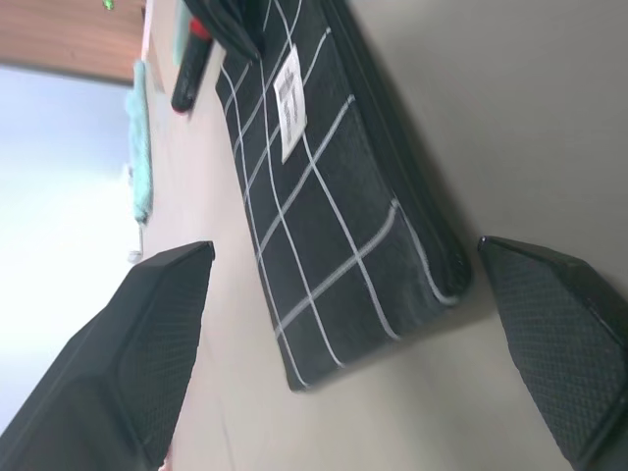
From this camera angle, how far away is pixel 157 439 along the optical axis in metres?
0.067

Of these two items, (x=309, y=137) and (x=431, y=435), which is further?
(x=309, y=137)

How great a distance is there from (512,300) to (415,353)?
4.2 centimetres

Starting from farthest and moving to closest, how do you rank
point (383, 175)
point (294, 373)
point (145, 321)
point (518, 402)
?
point (294, 373), point (383, 175), point (518, 402), point (145, 321)

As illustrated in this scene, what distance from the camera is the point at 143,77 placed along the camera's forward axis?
0.673 meters

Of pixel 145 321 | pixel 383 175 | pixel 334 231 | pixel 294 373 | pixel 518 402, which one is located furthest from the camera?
pixel 294 373

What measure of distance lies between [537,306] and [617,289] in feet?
0.045

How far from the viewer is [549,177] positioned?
0.273ft

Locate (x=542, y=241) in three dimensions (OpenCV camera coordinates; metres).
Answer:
(0.050, 0.002, 0.084)

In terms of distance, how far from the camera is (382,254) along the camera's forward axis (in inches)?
4.29

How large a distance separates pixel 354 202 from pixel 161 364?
0.074 m

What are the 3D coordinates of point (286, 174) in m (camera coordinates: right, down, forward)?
(-0.011, -0.026, 0.168)

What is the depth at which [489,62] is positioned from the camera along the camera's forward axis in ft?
0.317

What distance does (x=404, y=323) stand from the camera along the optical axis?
10.4 centimetres

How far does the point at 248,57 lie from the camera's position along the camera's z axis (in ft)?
0.675

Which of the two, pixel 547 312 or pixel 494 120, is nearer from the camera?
pixel 547 312

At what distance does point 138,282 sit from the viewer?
0.225 feet

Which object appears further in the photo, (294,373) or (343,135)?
(294,373)

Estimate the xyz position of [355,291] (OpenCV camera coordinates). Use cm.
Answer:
(1.4, 1.8, 12.3)

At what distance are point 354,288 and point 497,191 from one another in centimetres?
5.2

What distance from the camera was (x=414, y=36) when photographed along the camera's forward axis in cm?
11.7

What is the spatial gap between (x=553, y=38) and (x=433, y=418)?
0.102 meters

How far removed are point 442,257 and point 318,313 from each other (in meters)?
0.064
